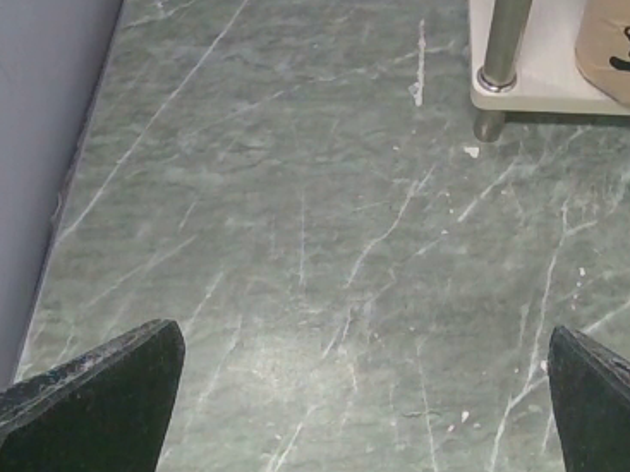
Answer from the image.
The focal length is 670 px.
- Is the separation between point [35, 12] and the camera under 300 millimeters? Answer yes or no.
- no
- Which of the two, point [280, 237] or point [543, 429], is further from the camera?
- point [280, 237]
- Point [201, 121] farther than point [390, 297] by? Roughly is fine.
- 97 millimeters
- the depth at point [7, 337]? Roughly is fine.
- 503 millimeters
- what depth is point [21, 457] at
Roughly is fine.
- 86 millimeters
- I want to know how far point [280, 237] is from point [390, 297]. Roughly is fine.
- 98 millimeters
